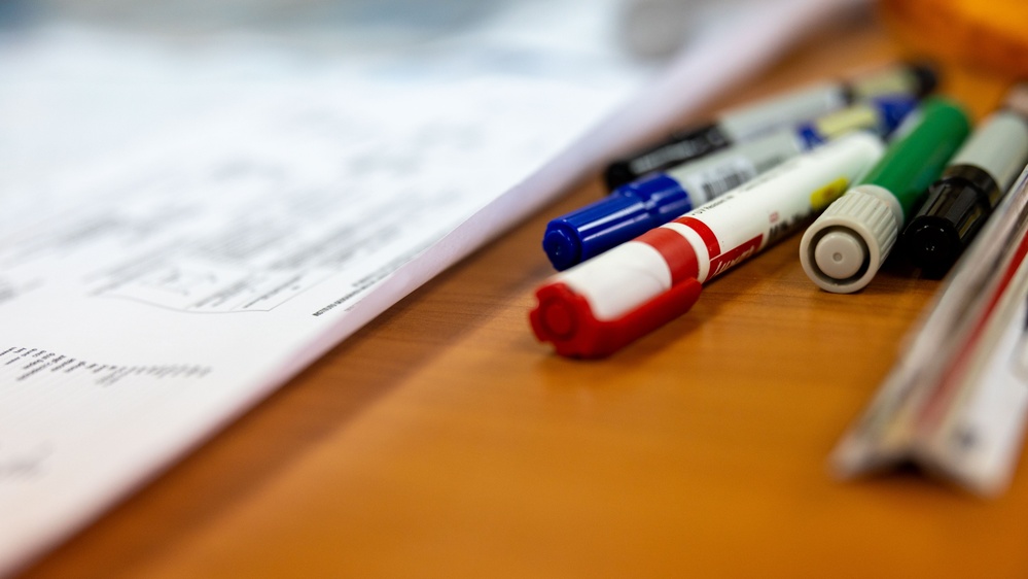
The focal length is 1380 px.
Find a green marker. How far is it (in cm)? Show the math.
Location: (882, 201)
Edges: (816, 283), (958, 106)
Apparent size = √((958 − 816)² + (283 − 106)²) = 227 px
Real size ≈ 6.4 cm
Depth = focal length × real size / apparent size = 1380 × 6.4 / 227 = 38.9 cm
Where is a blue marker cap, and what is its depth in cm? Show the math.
Location: (614, 219)
Edges: (545, 250), (682, 189)
Apparent size = √((682 − 545)² + (250 − 189)²) = 150 px
Real size ≈ 4.5 cm
Depth = focal length × real size / apparent size = 1380 × 4.5 / 150 = 41.4 cm
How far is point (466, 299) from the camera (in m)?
0.41
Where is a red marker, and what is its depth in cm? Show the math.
Location: (690, 253)
Edges: (542, 340), (879, 142)
Apparent size = √((879 − 542)² + (340 − 142)²) = 391 px
Real size ≈ 10.7 cm
Depth = focal length × real size / apparent size = 1380 × 10.7 / 391 = 37.8 cm
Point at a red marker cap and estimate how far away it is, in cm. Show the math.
Location: (595, 333)
Edges: (533, 329), (692, 306)
Apparent size = √((692 − 533)² + (329 − 306)²) = 161 px
Real size ≈ 4.2 cm
Depth = focal length × real size / apparent size = 1380 × 4.2 / 161 = 36.0 cm
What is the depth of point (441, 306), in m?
0.41
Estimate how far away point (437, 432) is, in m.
0.35
